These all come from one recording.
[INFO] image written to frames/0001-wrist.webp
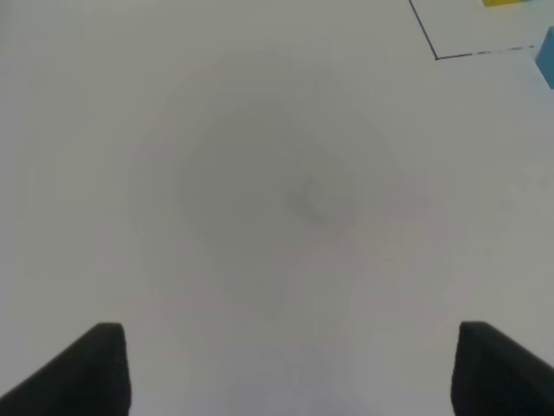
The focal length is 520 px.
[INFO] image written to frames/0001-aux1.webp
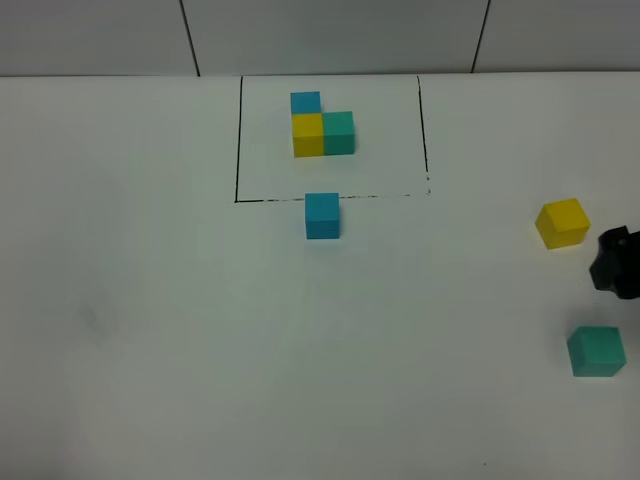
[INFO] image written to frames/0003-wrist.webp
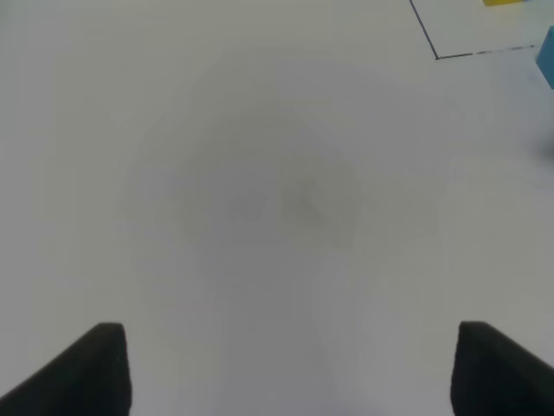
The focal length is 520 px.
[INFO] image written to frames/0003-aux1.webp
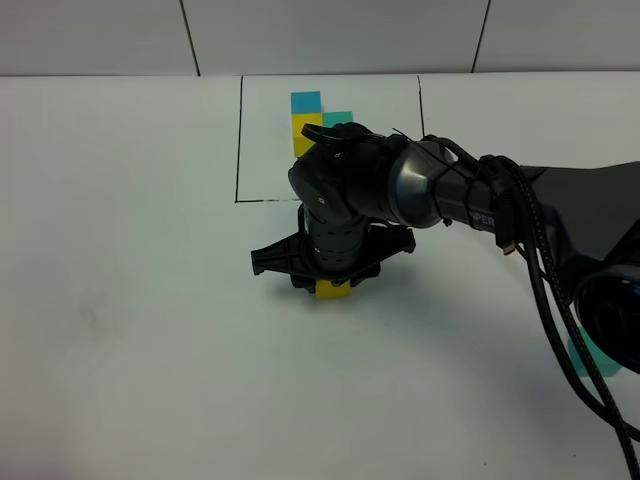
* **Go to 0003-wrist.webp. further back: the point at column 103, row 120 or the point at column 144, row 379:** the point at column 103, row 120
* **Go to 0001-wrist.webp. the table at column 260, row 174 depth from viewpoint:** 17.4in
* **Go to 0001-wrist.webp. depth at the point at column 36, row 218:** 17.0in
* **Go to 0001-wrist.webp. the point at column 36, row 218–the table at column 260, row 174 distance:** 7.3in
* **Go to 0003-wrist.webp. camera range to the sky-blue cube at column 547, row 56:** 18.9in
